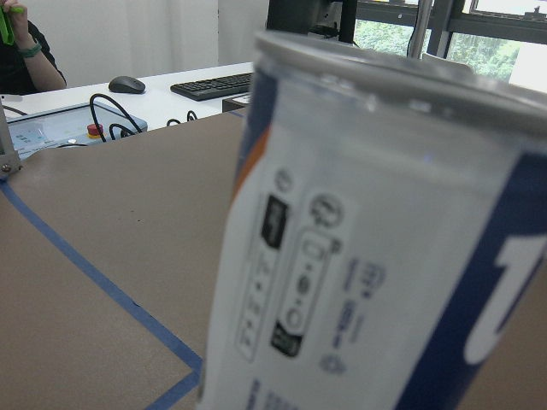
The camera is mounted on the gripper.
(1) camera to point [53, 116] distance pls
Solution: 87.0 cm.
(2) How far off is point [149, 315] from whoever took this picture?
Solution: 30.3 cm.
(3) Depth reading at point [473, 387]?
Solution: 26.7 cm.
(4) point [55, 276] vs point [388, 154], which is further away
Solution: Point [55, 276].
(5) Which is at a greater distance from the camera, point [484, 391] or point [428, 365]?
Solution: Point [484, 391].
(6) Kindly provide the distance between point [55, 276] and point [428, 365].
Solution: 32.4 cm.
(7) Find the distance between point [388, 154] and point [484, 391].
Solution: 25.4 cm.
